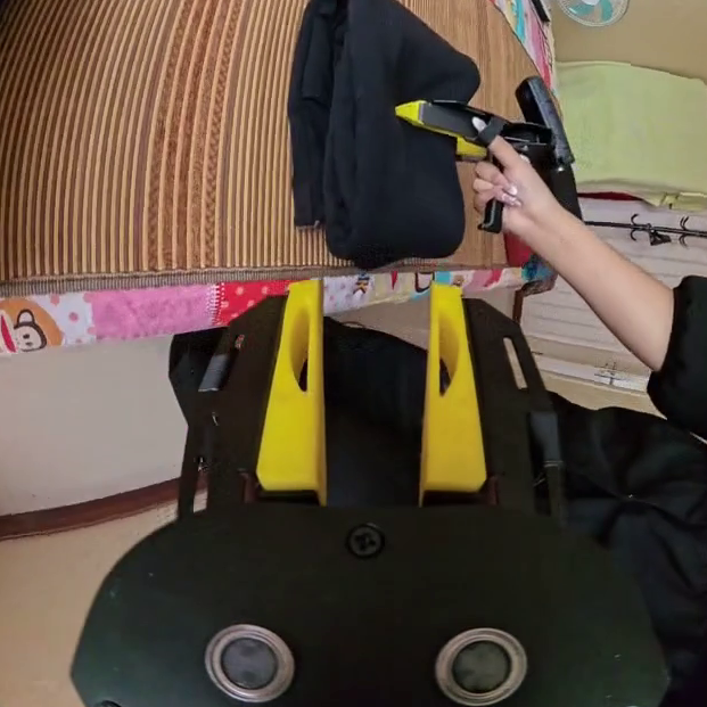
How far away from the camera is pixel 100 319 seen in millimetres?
238

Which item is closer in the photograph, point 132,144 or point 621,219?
point 132,144

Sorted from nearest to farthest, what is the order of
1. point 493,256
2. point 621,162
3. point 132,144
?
1. point 132,144
2. point 493,256
3. point 621,162

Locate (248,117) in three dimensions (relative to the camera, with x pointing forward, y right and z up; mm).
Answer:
(262, -116, 237)

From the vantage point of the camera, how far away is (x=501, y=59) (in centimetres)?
57.6

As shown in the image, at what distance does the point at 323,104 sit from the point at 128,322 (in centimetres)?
30.5

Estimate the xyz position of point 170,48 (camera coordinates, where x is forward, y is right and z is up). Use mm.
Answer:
(178, -184, 268)

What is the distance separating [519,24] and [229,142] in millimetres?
1246

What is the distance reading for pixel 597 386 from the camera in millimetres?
1810

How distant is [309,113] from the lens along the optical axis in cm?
28.3

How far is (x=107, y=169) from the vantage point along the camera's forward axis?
194 millimetres

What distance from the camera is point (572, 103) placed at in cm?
142.9

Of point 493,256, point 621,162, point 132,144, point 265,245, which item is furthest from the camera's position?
point 621,162

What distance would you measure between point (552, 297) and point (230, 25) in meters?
2.98

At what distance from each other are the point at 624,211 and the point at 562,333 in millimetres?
1200

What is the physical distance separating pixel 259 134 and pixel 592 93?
100.88 inches

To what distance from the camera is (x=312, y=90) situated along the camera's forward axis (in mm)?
268

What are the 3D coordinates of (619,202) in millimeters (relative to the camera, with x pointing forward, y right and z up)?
(1711, 2055, 1074)

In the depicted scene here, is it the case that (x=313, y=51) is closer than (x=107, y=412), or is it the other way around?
(x=313, y=51)

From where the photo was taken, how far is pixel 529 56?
2.318ft

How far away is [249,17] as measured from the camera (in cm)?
20.8

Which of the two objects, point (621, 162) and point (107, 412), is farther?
point (621, 162)

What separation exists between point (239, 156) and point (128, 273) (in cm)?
15.8
